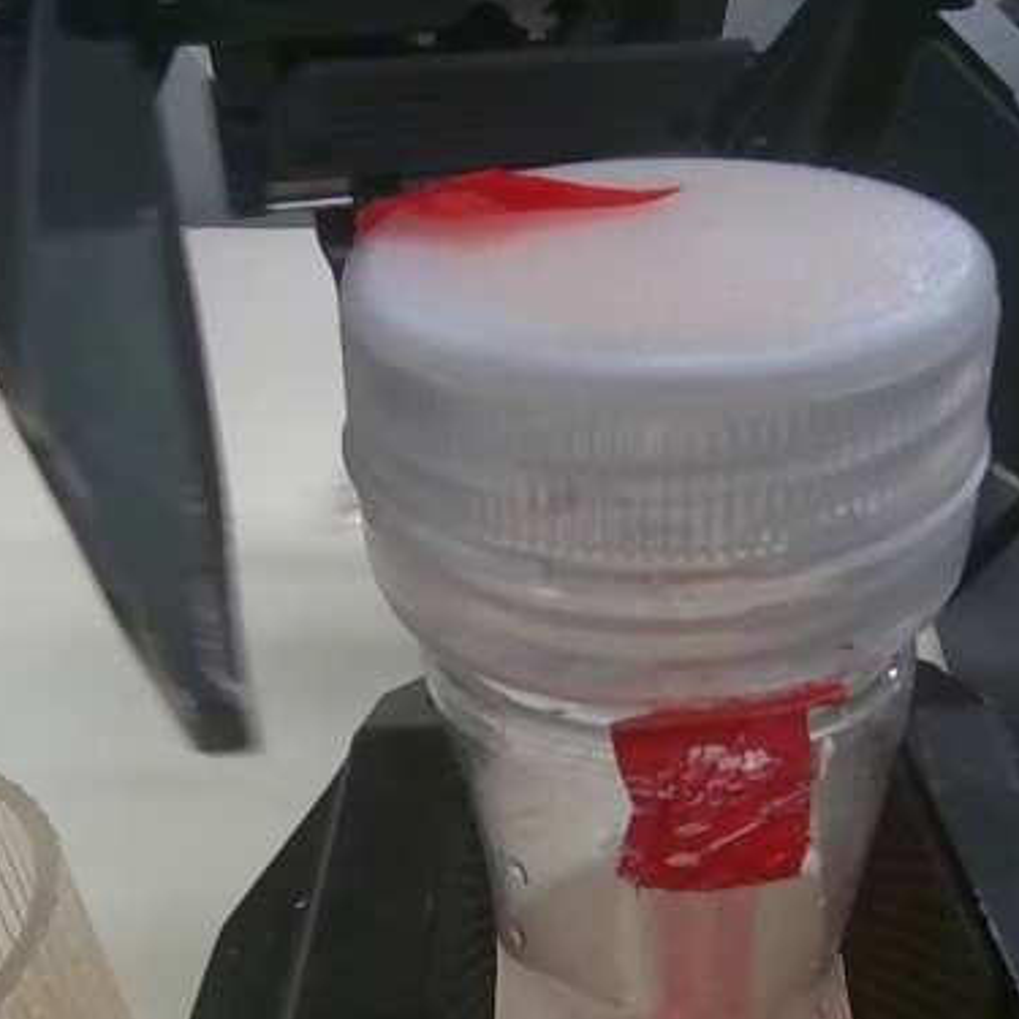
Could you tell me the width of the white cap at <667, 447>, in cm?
about 3.6 cm
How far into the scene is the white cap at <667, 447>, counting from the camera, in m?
about 0.052 m
